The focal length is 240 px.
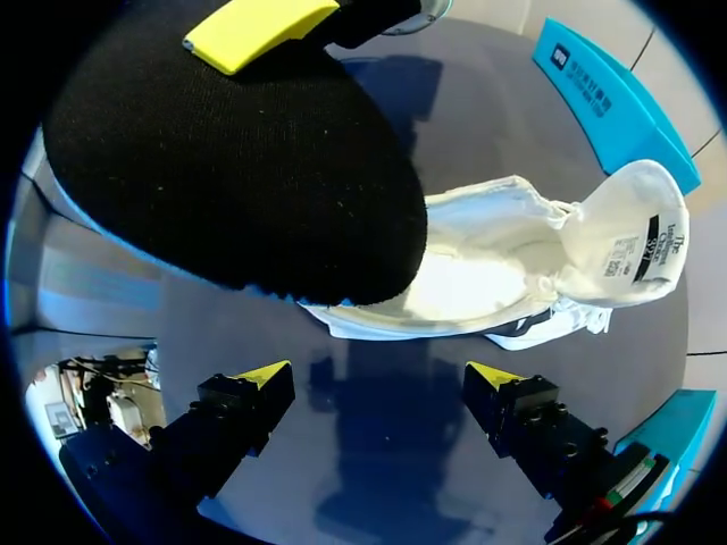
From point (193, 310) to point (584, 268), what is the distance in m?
0.355

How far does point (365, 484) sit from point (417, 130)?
1.258 feet

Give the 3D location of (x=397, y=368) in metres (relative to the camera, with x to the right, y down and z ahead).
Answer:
(0.015, 0.075, 0.191)

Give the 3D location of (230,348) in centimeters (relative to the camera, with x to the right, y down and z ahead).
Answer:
(-15.2, 7.0, 20.2)

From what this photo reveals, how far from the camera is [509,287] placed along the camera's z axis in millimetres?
188

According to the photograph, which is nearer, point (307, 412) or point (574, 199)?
point (307, 412)

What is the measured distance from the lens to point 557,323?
0.144 meters

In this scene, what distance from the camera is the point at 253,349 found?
201 mm

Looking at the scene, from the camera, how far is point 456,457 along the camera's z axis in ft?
0.560

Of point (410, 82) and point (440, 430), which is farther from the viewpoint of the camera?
point (410, 82)

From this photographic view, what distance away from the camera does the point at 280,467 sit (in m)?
0.176

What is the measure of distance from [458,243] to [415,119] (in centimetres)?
18.0

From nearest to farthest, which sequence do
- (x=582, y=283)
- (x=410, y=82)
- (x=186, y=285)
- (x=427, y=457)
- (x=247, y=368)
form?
(x=582, y=283) → (x=427, y=457) → (x=247, y=368) → (x=186, y=285) → (x=410, y=82)

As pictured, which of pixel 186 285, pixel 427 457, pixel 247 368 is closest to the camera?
pixel 427 457

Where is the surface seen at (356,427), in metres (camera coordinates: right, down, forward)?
(-0.021, 0.132, 0.183)

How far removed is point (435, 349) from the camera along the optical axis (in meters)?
0.192

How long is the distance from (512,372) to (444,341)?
75 mm

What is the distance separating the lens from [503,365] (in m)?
0.185

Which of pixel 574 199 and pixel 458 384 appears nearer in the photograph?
pixel 458 384

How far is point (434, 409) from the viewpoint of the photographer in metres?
0.182

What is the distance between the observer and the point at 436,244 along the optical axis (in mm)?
167

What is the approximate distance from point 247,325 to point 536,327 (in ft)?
0.827

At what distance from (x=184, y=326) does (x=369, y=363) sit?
22.2cm
